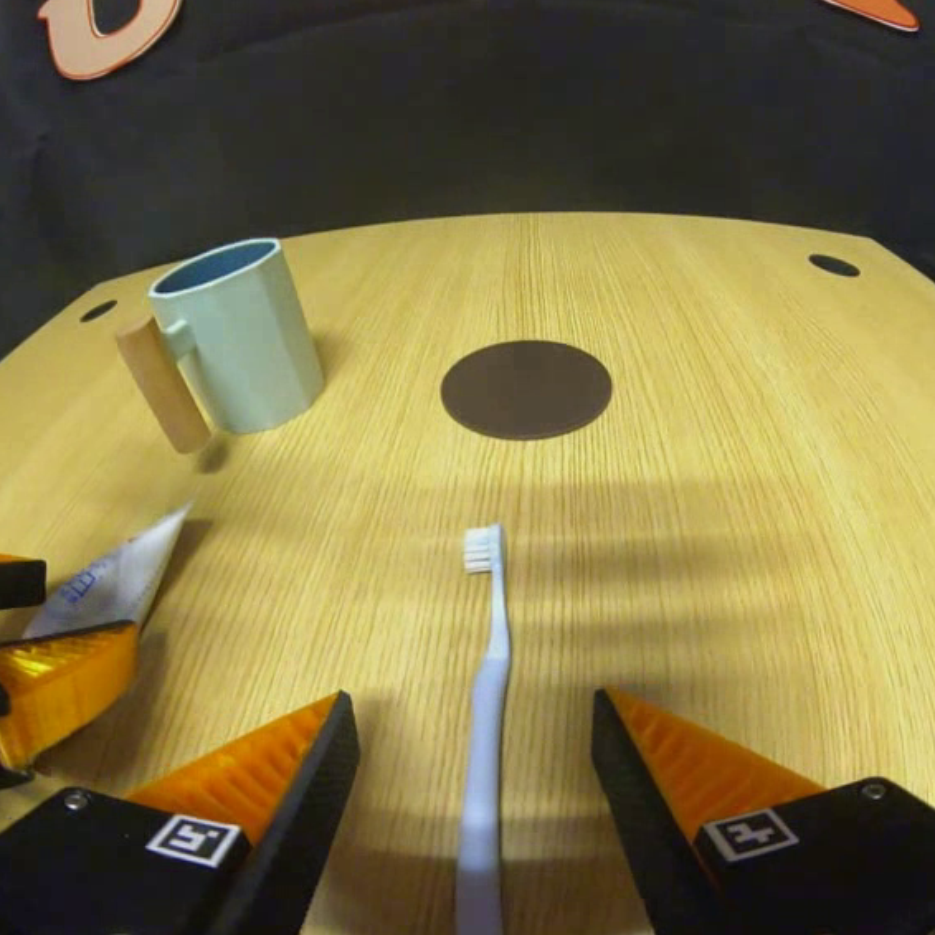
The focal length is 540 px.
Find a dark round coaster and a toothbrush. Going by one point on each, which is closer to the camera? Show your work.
Dark round coaster: pixel (522, 390), depth ≈ 27.0 cm
Toothbrush: pixel (479, 906), depth ≈ 11.2 cm
Comparison: 11.2 < 27.0
Closer to the camera: toothbrush
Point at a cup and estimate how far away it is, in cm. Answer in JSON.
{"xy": [222, 344], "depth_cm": 23.7}
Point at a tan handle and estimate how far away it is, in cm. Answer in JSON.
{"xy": [149, 360], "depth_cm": 19.8}
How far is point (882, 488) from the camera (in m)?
0.194
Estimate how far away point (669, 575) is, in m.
0.185
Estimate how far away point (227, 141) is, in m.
0.457
